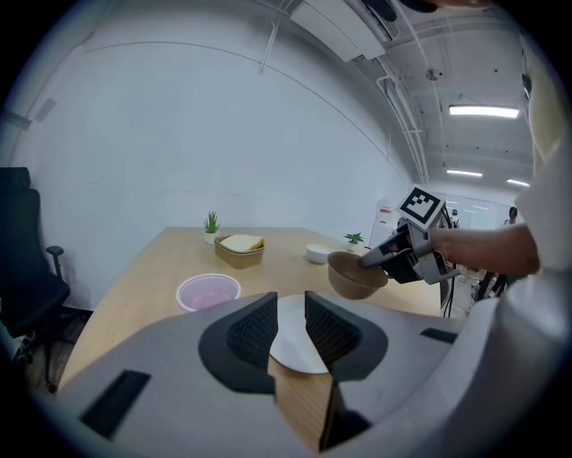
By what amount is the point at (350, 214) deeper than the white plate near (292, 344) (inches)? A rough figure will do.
60

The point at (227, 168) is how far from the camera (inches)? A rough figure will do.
32

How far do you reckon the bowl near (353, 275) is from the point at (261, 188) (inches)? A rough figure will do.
35

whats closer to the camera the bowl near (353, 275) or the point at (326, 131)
bowl near (353, 275)

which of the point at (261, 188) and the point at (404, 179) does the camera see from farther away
point at (404, 179)

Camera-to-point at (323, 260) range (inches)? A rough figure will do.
17

